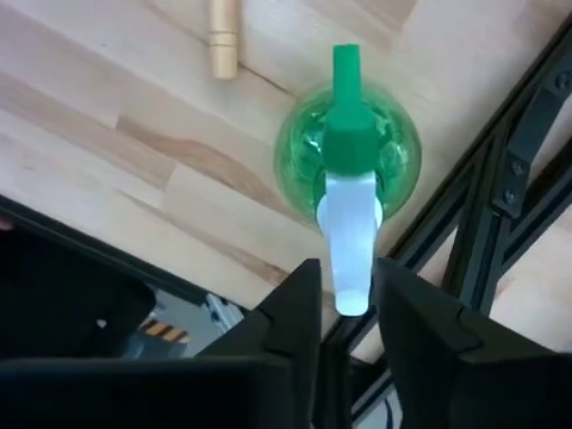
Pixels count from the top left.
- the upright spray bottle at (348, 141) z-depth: 0.101 m
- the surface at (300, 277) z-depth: 0.091 m
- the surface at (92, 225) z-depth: 0.329 m
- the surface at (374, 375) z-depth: 0.344 m
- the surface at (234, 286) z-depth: 0.341 m
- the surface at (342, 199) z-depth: 0.106 m
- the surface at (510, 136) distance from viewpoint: 0.218 m
